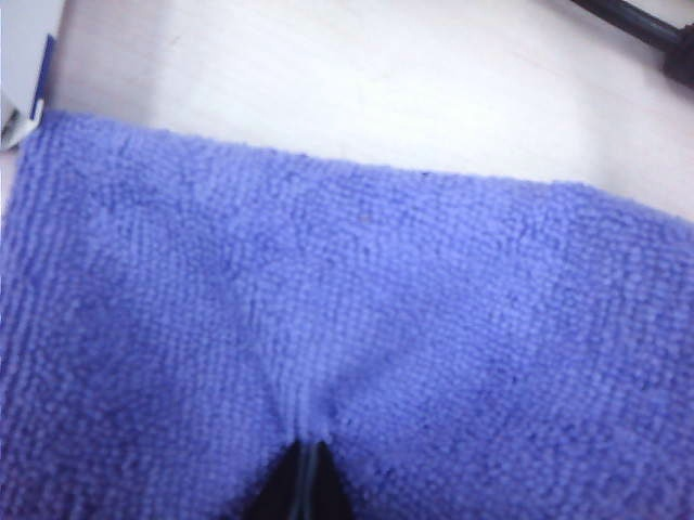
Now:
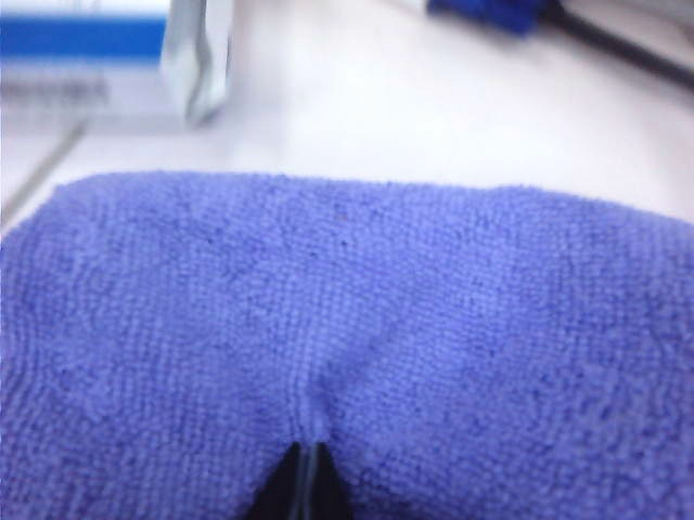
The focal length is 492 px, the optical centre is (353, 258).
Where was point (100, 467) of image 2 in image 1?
moved
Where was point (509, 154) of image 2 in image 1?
[442, 135]
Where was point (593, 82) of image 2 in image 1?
[553, 33]
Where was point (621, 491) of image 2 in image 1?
out of view
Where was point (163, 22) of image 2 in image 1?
out of view
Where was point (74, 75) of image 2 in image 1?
out of view
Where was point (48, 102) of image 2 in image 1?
out of view
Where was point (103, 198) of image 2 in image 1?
moved
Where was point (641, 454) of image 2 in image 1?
out of view
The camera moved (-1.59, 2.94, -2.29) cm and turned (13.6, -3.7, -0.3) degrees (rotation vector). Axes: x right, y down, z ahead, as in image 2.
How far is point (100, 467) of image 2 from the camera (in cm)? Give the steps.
Same point in image 1: it moved, so can't triangulate
Estimated depth ≈ 8.9 cm
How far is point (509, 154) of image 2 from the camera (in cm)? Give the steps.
Same point in image 1: (442, 135)
Lens distortion: small
With the camera's turn undone = (442, 135) rotated by (-13.6, 3.7, 0.3) degrees = (473, 254)
Disparity in y = 254 − 154 = 100 px
Pixels from centre = 254 − 258 = -4 px
Depth = (focal length × move down − pixels from centre × move ahead) / disparity = (492 × 2.94 − (-4) × (-2.29)) / 100 = (1446.48 − 9.16) / 100 = 1437.32 / 100 = 14.4 cm
